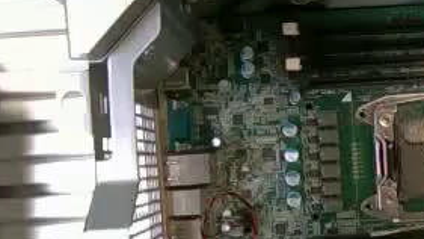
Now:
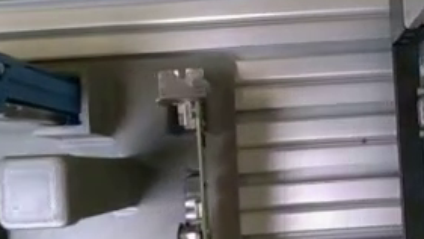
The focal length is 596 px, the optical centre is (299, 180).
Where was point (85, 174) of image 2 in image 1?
out of view
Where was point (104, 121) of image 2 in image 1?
out of view
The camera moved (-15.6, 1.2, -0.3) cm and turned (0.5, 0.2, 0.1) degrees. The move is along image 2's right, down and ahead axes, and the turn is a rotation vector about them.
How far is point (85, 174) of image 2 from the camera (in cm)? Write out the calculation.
Same point in image 1: out of view, so can't triangulate
Depth by eye ≈ 25.5 cm
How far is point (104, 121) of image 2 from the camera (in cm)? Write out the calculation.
Same point in image 1: out of view, so can't triangulate
Depth by eye ≈ 35.9 cm
